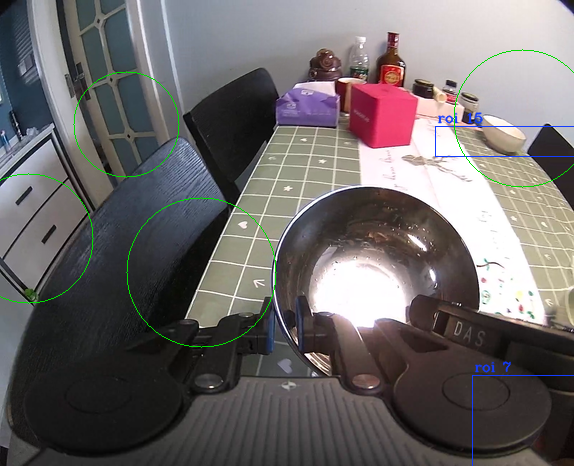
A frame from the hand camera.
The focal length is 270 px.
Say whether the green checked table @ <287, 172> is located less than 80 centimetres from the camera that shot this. yes
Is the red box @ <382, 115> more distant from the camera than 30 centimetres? yes
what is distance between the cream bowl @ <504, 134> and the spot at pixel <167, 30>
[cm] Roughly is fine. ~116 centimetres
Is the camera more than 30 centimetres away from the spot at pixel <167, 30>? yes
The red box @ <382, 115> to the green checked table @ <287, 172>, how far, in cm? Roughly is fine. ~24 centimetres
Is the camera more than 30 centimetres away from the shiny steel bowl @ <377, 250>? no
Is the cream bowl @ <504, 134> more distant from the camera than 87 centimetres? no
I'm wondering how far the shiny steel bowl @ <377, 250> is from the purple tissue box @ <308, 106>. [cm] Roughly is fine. ~52 centimetres
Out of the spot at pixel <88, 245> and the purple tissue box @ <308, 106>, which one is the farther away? the purple tissue box @ <308, 106>
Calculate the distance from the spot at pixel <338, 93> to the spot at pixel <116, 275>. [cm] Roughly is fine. ~67 centimetres
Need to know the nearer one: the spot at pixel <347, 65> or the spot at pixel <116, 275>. the spot at pixel <116, 275>
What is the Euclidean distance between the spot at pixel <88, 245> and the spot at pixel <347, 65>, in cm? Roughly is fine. ~86 centimetres
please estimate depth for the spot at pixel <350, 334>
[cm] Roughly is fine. ~9 centimetres
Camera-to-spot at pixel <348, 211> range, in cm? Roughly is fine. ~18 centimetres
